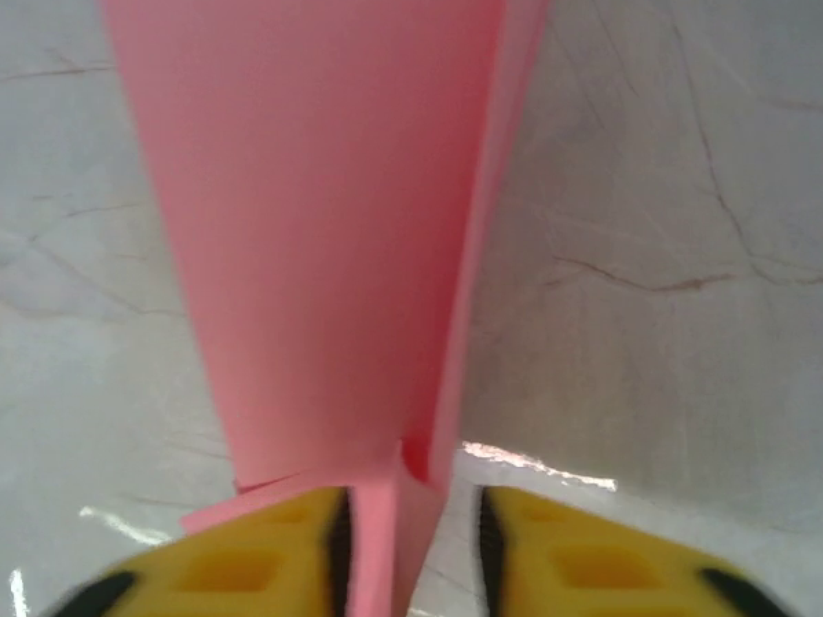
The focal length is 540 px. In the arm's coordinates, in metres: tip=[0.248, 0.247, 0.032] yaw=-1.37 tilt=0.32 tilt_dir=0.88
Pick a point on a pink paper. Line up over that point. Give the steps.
Pink paper: pixel (325, 117)
Where the gripper would land: (434, 457)
Offset right in the image: about -0.019 m
Offset up in the image: about 0.067 m
Image right, in the arm's axes = (cos(yaw), sin(yaw)) = (cos(-1.37), sin(-1.37)) = (0.199, -0.980)
Image up, in the arm's axes = (-sin(yaw), cos(yaw)) = (0.980, 0.199)
Move = offset right * image right + offset up * image up = -0.019 * (0.199, -0.980) + 0.067 * (0.980, 0.199) = (0.062, 0.032) m
Goal = tip + move = (0.248, 0.247) + (0.062, 0.032) = (0.310, 0.279) m
Distance to move = sqrt(0.062^2 + 0.032^2) = 0.070 m
Lined up already (within 0.02 m)? 0.070 >= 0.02, so no
